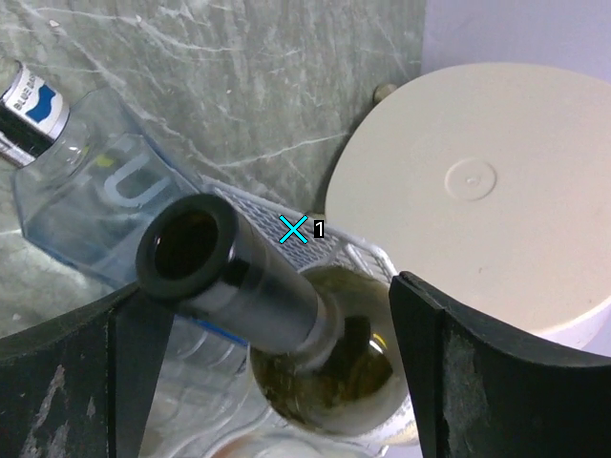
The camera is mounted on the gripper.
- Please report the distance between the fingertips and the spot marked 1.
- 6.9 cm
